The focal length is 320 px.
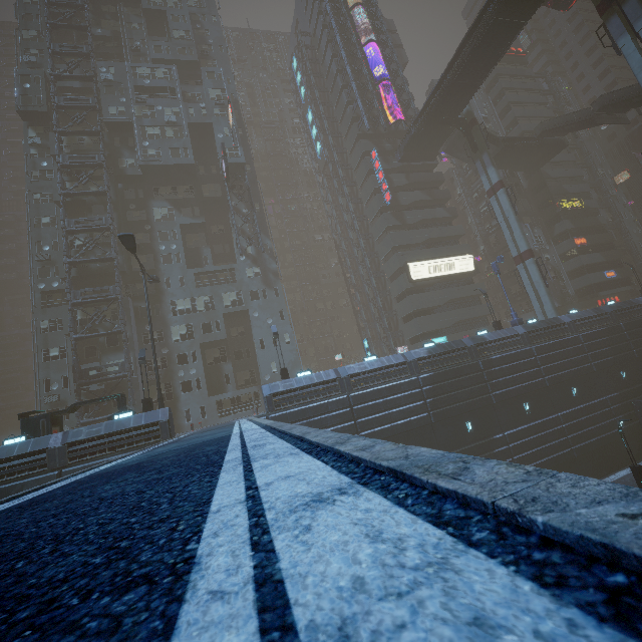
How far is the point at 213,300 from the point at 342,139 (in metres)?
33.7

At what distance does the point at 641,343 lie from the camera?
106ft

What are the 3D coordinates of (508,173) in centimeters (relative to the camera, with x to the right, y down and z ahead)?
(2981, -2358, 5116)

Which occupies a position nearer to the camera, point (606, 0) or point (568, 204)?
point (606, 0)

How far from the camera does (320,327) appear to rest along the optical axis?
66125 millimetres

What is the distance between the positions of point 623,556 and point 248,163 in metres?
49.3

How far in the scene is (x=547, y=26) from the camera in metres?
70.9

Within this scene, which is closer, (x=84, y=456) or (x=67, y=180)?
(x=84, y=456)

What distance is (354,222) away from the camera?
154 feet

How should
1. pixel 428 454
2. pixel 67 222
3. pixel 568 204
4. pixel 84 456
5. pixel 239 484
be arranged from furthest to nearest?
1. pixel 568 204
2. pixel 67 222
3. pixel 84 456
4. pixel 239 484
5. pixel 428 454

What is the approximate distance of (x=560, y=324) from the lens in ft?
102

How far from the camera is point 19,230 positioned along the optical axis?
61.8 metres

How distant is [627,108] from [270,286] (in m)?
48.2

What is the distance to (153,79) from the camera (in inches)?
1576

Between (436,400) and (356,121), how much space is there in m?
42.9

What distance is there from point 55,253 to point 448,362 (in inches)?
1636

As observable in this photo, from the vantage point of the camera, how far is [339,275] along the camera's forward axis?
226ft

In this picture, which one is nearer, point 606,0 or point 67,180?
point 606,0

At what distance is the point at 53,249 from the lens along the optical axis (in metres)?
34.8

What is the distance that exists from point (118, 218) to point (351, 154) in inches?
1339

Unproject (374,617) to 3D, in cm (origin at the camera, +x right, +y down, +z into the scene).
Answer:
(10, 56, 60)

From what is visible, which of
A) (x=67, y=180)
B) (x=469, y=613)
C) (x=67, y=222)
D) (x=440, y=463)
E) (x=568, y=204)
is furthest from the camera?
(x=568, y=204)

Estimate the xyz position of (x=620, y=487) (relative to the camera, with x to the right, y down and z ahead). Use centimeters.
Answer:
(75, 42, 81)
